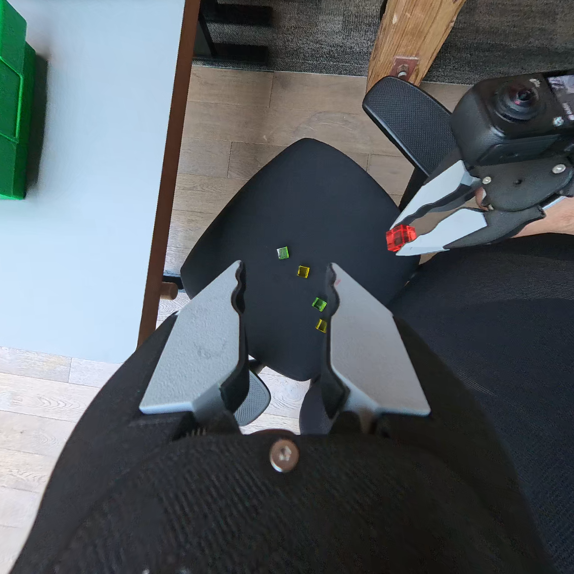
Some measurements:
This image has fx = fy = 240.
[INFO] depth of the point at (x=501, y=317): 27.8 centimeters.
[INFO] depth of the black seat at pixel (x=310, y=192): 58.1 centimeters.
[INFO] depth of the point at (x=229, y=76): 108.0 centimeters.
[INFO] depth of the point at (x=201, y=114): 108.1 centimeters.
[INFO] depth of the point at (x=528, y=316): 25.6 centimeters.
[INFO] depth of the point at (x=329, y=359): 7.5 centimeters.
